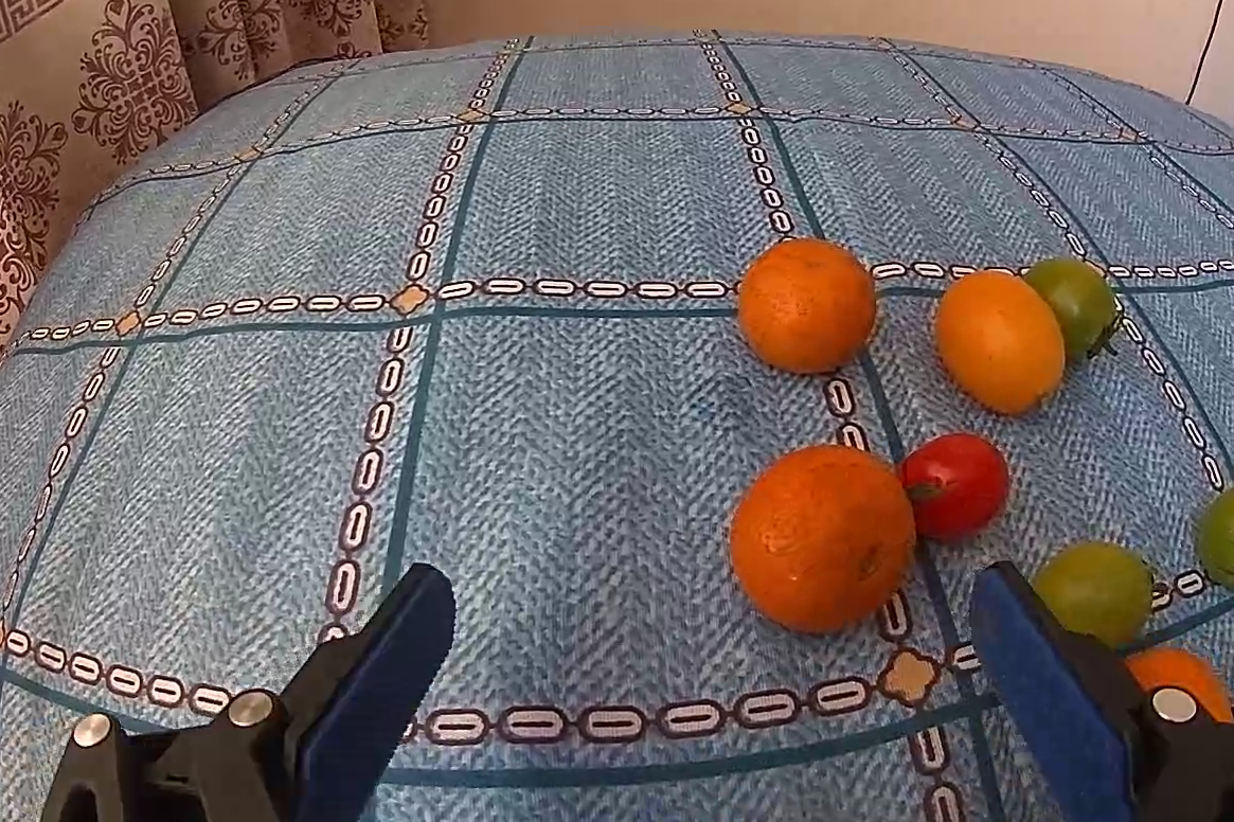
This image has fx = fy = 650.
(1) What is the depth value of the red tomato? Measure in millimetres. Answer in a sentence.
Solution: That's 137 mm.
(2) Tell me if the big orange at (822, 534) is wider than 50 mm. Return a boolean.
Solution: False
(3) Of the two, the big orange at (822, 534) and the blue cloth at (405, 309), which one is farther back? Tell me briefly.
Solution: The blue cloth, I'd say.
(4) What depth does the camera see the green fruit at (1093, 586) at? Measure in millimetres. Answer in a sentence.
Solution: I'd say 117 mm.
